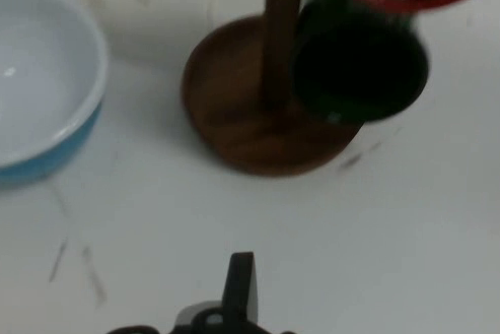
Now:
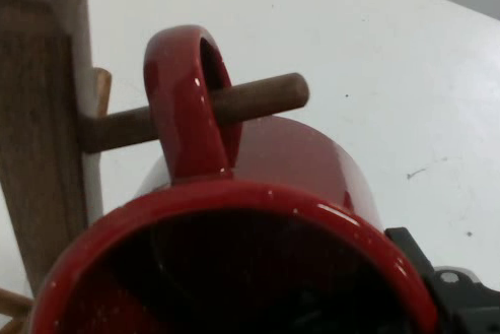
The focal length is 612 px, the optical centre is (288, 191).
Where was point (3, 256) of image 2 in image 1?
[187, 4]
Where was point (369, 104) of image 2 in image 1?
out of view
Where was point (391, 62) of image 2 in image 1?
out of view
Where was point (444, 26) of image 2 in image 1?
out of view
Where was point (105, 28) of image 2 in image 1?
out of view
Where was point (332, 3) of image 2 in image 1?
out of view
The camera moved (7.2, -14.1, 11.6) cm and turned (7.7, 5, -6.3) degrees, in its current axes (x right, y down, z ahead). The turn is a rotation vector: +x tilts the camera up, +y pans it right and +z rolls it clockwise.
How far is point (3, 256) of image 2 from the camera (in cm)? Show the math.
In image 1: (187, 4)
Lens distortion: small
Corrected for the turn = (187, 4) rotated by (-7.7, -5, 6.3) degrees = (152, 76)
Parallax in y = 76 - 256 = -180 px
Pixels from centre = 76 - 191 = -115 px
Depth = (focal length * move down - pixels from centre * move ahead) / parallax = (612 * (-14.1) - (-115) * 11.6) / (-180) = (-8629.2 - (-1334)) / (-180) = -7295.2 / (-180) = 40.5 cm
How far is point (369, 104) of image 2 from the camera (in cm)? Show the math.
In image 1: out of view, so can't triangulate
Estimated depth ~ 57.4 cm
